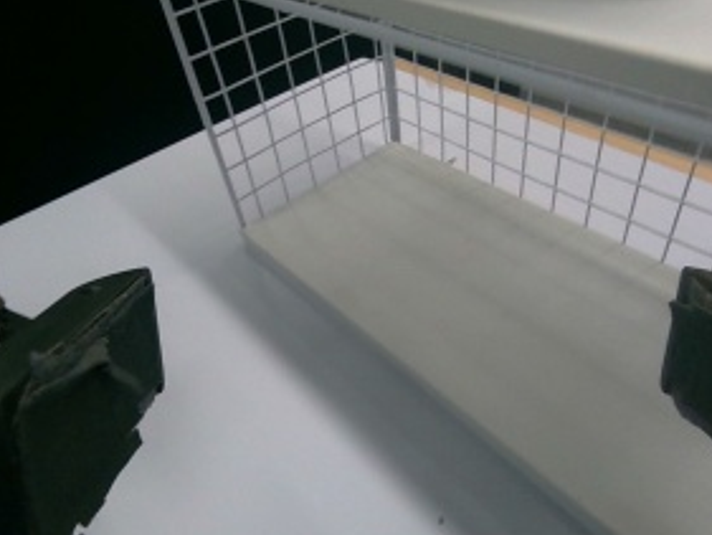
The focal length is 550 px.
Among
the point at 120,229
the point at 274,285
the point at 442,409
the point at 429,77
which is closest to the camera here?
the point at 442,409

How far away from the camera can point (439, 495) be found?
0.839ft

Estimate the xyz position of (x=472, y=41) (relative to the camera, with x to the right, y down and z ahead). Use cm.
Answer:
(3.1, -5.9, 14.3)

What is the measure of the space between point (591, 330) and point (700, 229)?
13.4 centimetres

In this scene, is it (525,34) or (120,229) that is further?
(120,229)

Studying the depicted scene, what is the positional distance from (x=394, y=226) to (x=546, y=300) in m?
0.115

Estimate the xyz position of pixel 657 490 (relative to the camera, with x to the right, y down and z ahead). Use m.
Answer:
(0.126, 0.093, 0.228)

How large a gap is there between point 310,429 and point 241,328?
89 mm

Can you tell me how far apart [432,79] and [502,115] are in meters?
0.102

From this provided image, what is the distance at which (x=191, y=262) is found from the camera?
40.4cm

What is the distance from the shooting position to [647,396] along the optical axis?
0.259 m

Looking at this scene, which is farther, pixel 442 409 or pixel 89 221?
pixel 89 221

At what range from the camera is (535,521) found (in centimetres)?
24.1

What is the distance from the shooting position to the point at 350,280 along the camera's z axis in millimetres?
345

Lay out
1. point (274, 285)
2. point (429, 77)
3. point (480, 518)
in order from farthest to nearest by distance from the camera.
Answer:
point (429, 77) > point (274, 285) > point (480, 518)

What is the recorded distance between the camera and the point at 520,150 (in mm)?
449

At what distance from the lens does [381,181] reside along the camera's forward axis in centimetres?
41.7

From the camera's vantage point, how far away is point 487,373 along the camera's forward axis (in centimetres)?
28.1

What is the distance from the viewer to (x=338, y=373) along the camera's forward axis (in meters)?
0.314

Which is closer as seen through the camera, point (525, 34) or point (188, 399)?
point (525, 34)

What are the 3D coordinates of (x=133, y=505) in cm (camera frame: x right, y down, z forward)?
(-11.0, 11.8, 27.5)

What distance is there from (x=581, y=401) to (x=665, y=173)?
23.0 cm
